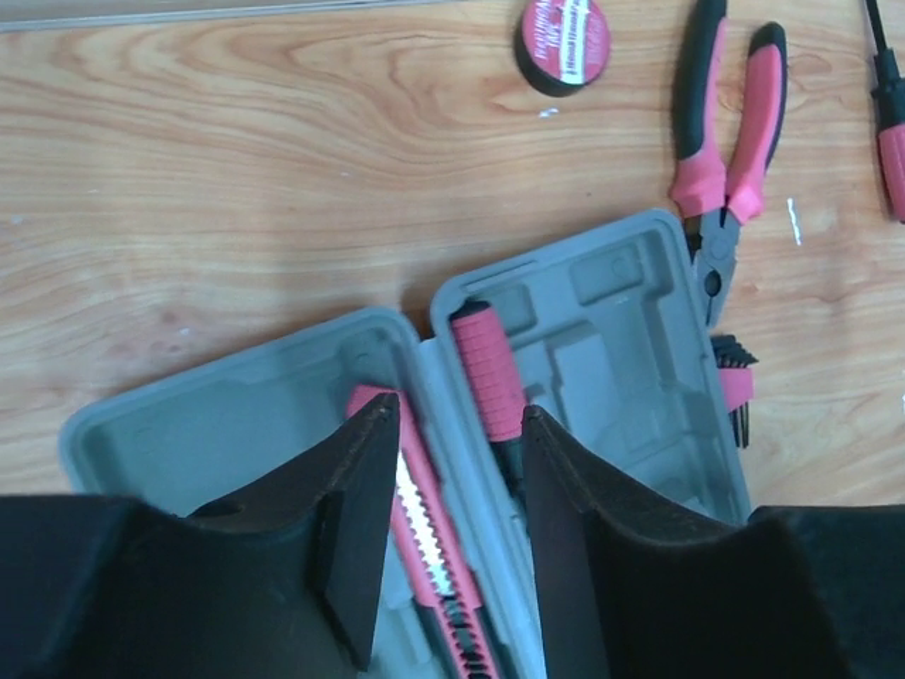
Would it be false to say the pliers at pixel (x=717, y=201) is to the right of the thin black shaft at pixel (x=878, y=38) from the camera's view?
Yes.
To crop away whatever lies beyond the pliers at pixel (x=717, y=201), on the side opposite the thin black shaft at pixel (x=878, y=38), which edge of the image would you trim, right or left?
Left.
